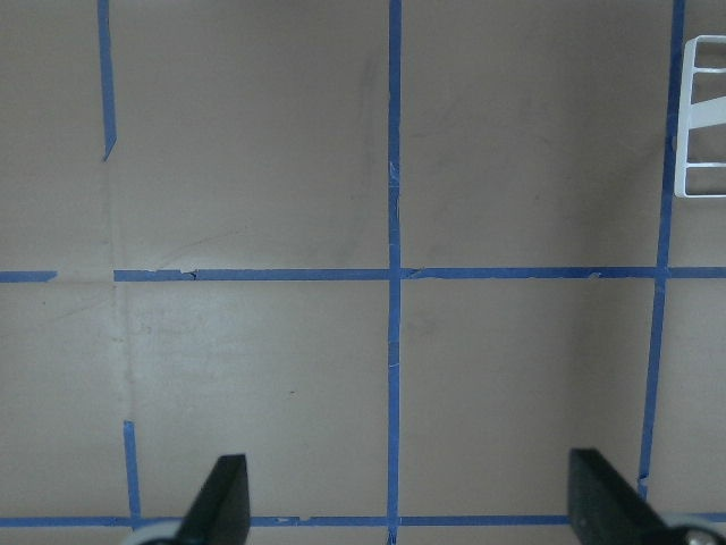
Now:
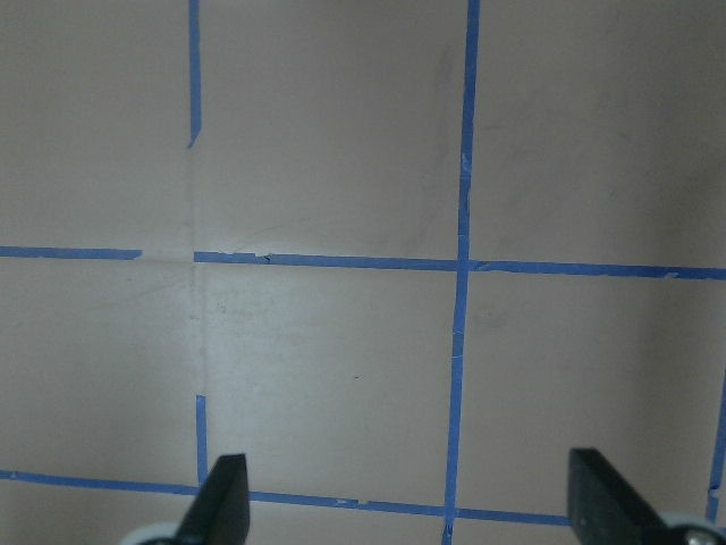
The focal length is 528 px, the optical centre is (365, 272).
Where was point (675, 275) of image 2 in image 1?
[599, 275]
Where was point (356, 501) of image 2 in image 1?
[298, 518]
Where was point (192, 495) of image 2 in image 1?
[125, 525]
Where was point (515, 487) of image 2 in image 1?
[456, 491]
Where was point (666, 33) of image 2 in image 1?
[581, 41]
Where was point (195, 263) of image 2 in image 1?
[116, 283]
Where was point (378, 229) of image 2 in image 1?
[308, 240]
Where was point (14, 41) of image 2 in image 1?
out of view
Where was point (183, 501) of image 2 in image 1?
[119, 531]
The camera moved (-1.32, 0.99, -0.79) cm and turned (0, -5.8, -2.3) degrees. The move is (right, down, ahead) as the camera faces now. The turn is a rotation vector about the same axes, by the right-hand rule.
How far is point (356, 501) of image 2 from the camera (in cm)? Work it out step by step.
Match in image 1: (298, 518)
Lens distortion: small
With the camera's turn undone = (298, 518) rotated by (0, 5.8, 2.3) degrees = (342, 514)
Shift in x = 342 - 356 = -14 px
Pixels from centre = 342 - 365 = -23 px
Depth = (focal length * move right - pixels from centre * move ahead) / shift = (528 * (-1.32) - (-23) * (-0.79)) / (-14) = (-696.96 - 18.17) / (-14) = -715.13 / (-14) = 51.1 cm
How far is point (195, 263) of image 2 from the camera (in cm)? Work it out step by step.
Match in image 1: (116, 283)
Lens distortion: small
With the camera's turn undone = (116, 283) rotated by (0, 5.8, 2.3) degrees = (178, 274)
Shift in x = 178 - 195 = -17 px
Pixels from centre = 178 - 365 = -187 px
Depth = (focal length * move right - pixels from centre * move ahead) / shift = (528 * (-1.32) - (-187) * (-0.79)) / (-17) = (-696.96 - 147.73) / (-17) = -844.69 / (-17) = 49.7 cm
